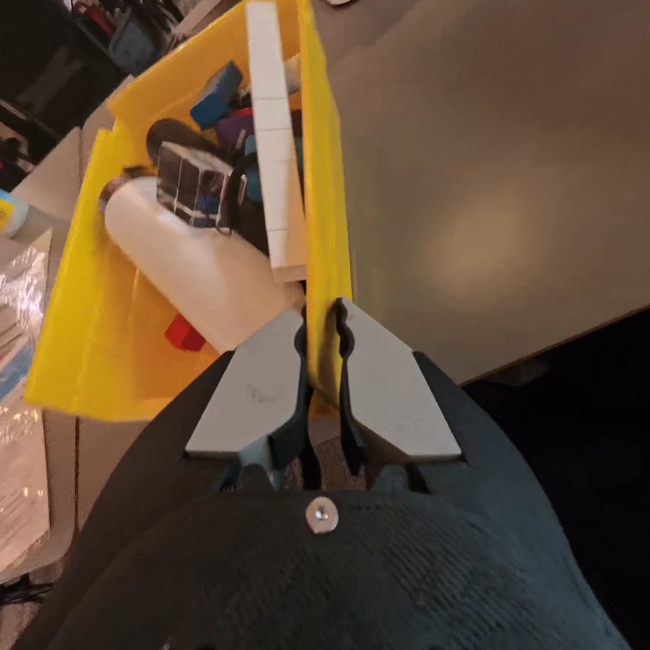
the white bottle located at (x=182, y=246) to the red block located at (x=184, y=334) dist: 9 cm
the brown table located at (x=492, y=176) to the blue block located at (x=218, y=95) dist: 21 cm
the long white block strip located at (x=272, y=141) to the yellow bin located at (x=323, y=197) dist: 4 cm
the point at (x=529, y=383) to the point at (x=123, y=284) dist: 43 cm
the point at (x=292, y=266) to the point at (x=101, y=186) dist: 21 cm
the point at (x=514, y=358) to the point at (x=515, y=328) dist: 2 cm
